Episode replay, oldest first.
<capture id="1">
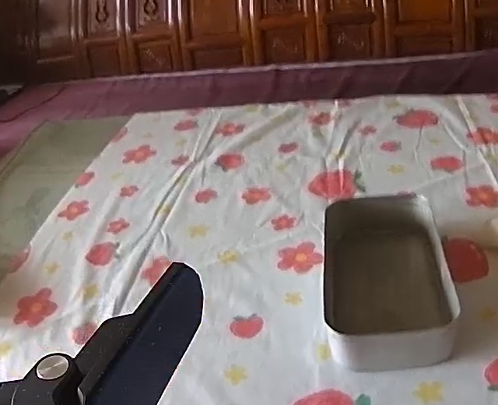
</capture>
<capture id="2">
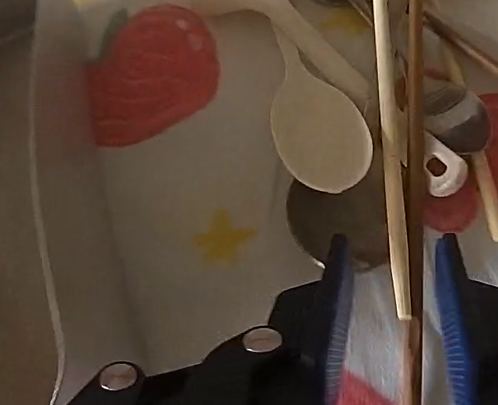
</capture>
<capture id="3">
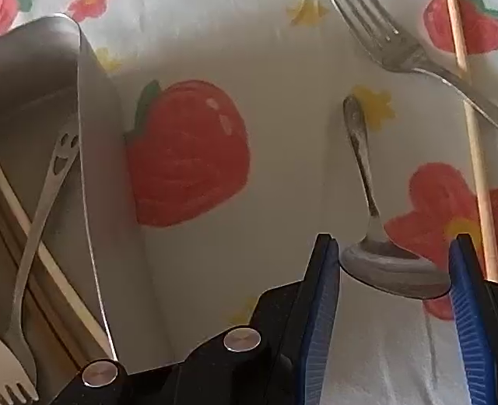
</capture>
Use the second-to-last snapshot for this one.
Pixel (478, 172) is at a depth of 0.15 metres.
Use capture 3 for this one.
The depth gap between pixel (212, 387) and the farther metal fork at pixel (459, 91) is 0.13 metres.
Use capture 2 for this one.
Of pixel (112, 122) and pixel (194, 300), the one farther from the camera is pixel (112, 122).
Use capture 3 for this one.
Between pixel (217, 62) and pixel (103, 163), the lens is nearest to pixel (103, 163).
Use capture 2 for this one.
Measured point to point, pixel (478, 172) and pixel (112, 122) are 0.15 metres apart.
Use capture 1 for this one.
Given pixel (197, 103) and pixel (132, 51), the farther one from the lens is pixel (132, 51).
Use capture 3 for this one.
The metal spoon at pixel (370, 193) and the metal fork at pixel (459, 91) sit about 0.07 metres from each other.
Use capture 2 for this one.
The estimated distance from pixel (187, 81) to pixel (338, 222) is 0.09 metres.
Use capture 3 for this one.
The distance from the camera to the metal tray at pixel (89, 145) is 0.18 metres.
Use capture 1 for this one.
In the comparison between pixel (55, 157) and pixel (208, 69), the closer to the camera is pixel (55, 157).
